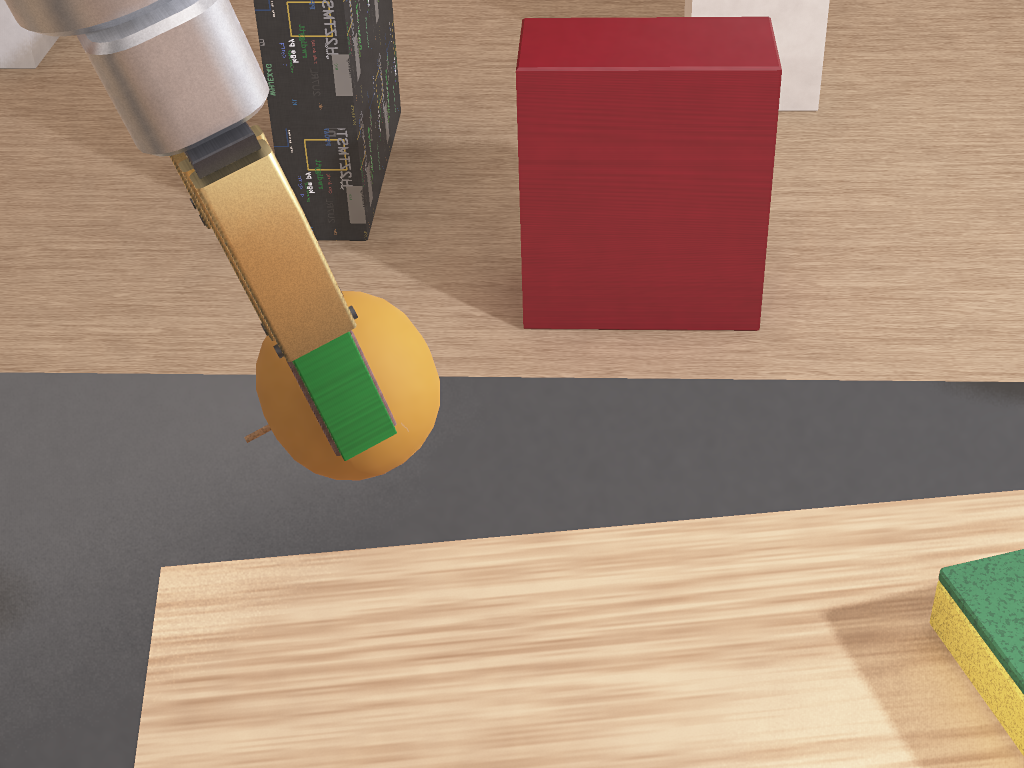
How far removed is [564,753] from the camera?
58.5 cm

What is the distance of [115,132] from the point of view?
291.3cm

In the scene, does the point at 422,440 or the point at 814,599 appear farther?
the point at 814,599

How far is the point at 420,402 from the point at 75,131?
2587 millimetres

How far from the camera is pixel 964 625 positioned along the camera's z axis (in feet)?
1.98

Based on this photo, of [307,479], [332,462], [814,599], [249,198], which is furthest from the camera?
[307,479]

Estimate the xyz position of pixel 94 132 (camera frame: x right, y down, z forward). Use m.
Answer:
(-0.833, -0.502, 2.915)

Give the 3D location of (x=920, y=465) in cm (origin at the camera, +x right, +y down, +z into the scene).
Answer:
(20.2, 4.0, 72.1)

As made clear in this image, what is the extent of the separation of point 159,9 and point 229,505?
13.47 inches

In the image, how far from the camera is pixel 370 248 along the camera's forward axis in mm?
2525

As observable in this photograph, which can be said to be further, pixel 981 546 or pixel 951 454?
pixel 951 454

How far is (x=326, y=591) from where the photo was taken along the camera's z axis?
0.66 m

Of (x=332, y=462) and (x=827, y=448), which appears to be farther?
(x=827, y=448)

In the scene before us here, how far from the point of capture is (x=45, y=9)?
41.3 centimetres

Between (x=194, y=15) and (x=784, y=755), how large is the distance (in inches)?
14.25

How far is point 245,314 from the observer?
93.33 inches

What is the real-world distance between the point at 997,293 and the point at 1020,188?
14.35 inches

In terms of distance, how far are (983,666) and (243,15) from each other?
3057mm

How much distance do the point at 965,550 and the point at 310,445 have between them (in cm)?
32.2

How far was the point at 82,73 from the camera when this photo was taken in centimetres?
314.4

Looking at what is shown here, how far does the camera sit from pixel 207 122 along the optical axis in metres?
0.43

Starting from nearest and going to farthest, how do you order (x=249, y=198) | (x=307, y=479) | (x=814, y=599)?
(x=249, y=198), (x=814, y=599), (x=307, y=479)

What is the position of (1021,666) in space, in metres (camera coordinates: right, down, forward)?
(0.199, 0.110, 0.571)
